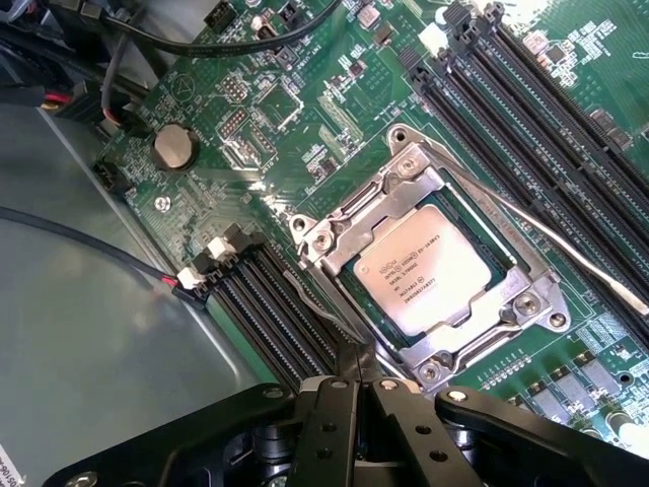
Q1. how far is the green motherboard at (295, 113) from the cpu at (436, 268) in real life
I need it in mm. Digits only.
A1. 88

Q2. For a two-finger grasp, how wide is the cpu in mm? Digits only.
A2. 43

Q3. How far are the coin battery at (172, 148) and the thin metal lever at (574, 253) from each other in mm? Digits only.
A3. 173

